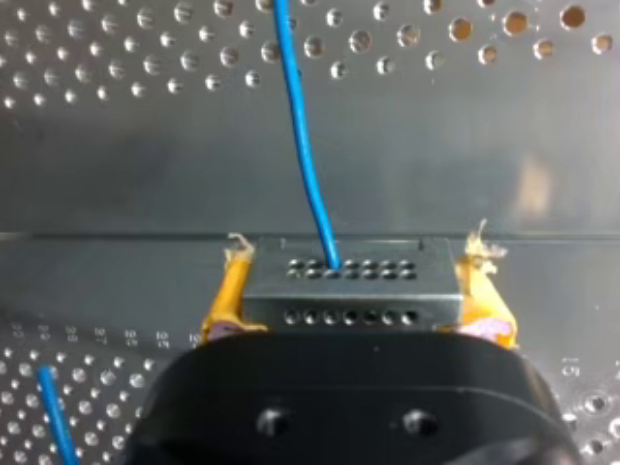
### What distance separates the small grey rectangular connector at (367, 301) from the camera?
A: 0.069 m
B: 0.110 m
B

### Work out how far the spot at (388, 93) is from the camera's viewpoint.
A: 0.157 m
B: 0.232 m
B

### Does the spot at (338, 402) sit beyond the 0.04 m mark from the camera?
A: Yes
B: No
A

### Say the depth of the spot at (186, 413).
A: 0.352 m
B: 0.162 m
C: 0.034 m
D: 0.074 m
D

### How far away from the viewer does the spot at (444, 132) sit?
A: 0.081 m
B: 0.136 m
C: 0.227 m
C

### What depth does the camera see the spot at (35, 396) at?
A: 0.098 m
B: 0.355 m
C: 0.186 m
B

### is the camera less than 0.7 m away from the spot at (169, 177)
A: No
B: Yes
B

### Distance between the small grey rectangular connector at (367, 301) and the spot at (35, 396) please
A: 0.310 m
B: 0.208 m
A

